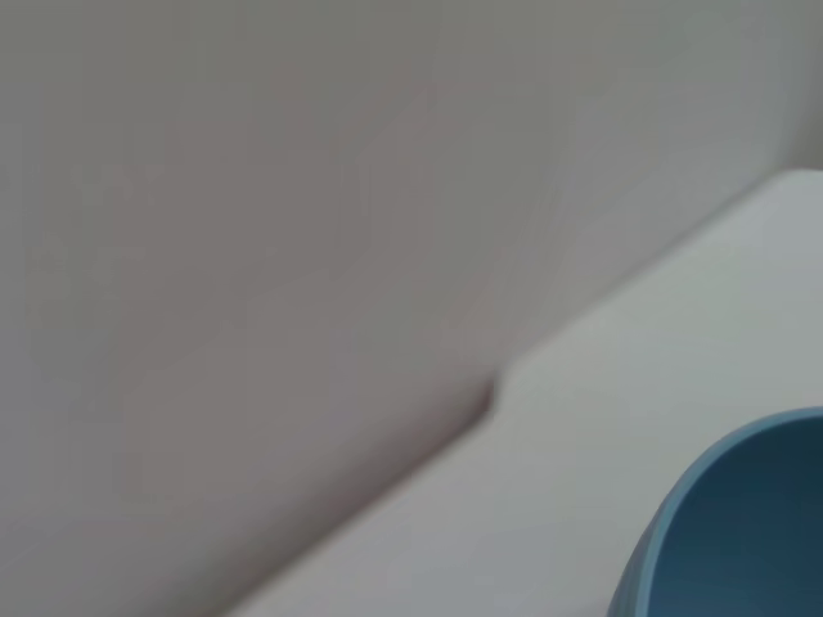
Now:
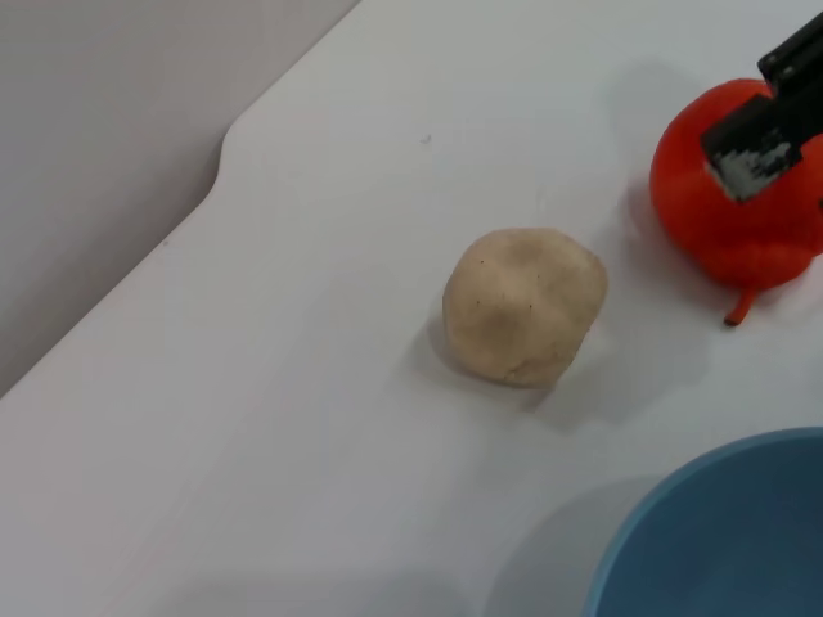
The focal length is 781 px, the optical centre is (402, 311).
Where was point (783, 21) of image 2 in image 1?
out of view
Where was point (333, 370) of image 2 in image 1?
[581, 593]
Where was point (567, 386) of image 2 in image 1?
out of view
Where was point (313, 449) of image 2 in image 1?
out of view
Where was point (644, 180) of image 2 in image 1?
out of view
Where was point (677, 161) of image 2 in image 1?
out of view
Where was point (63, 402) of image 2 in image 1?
[334, 571]
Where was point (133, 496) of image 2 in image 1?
out of view
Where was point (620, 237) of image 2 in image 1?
out of view
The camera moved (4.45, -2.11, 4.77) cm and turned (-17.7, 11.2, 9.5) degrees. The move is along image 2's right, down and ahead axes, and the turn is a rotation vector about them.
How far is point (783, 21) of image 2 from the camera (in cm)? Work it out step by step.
Same point in image 1: out of view, so can't triangulate
Estimated depth ≈ 44.1 cm
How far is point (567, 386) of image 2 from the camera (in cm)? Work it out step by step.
Same point in image 1: out of view, so can't triangulate
Estimated depth ≈ 30.5 cm
